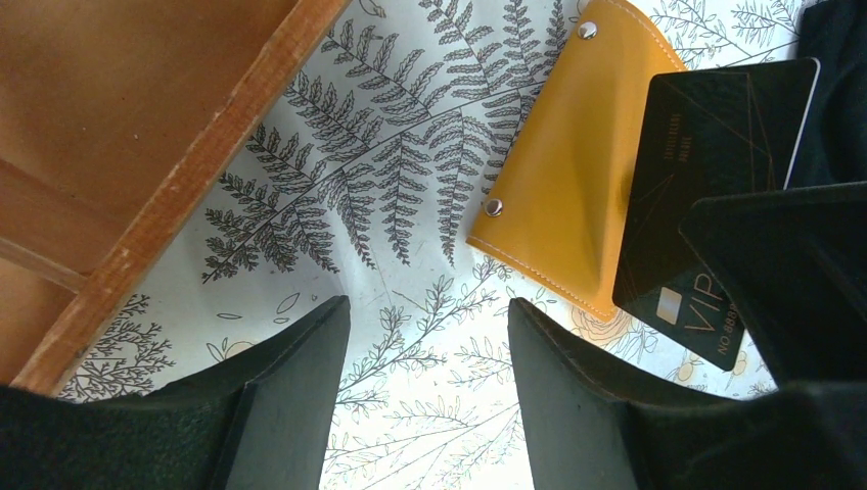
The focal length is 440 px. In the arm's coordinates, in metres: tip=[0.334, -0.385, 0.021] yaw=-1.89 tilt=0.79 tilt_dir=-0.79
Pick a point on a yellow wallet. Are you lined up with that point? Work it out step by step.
Yellow wallet: pixel (549, 222)
Going straight down, the gripper lands at: (413, 294)
Gap right in the picture ≈ 0.046 m
Gap up in the picture ≈ 0.026 m
Picture right, in the arm's axes = (cos(yaw), sin(yaw)) = (cos(-1.89), sin(-1.89)) = (-0.314, -0.949)
Picture up, in the arm's axes = (-sin(yaw), cos(yaw)) = (0.949, -0.314)
Move = gap right × picture right + gap up × picture up = 0.046 × (-0.314, -0.949) + 0.026 × (0.949, -0.314) = (0.010, -0.052) m
Goal = tip + move = (0.334, -0.385) + (0.010, -0.052) = (0.344, -0.437) m
Length of the move = √(0.010² + (-0.052)²) = 0.053 m
Lined up (within 0.02 m)? 0.053 ≥ 0.02, so no
